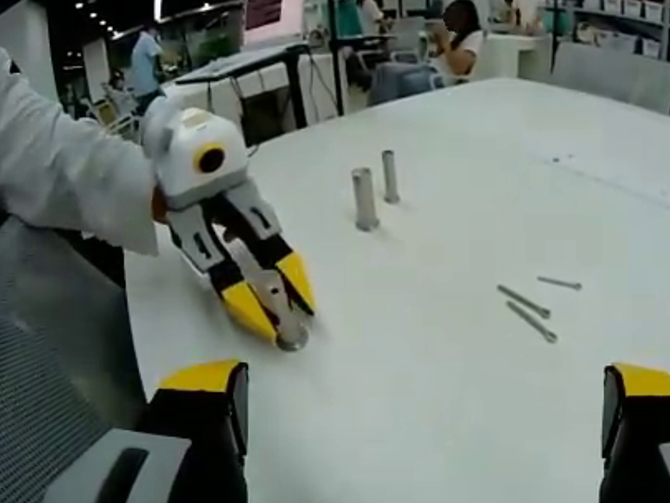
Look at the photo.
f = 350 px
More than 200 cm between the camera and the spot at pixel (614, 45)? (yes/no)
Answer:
Yes
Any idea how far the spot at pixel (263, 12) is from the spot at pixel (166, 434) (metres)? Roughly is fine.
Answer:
1.02 m
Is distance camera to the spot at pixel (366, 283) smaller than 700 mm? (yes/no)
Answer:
Yes
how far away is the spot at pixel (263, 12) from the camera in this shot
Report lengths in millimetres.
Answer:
794 mm
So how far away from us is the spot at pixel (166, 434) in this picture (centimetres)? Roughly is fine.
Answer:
6 cm
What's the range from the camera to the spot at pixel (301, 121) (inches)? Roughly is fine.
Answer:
41 in
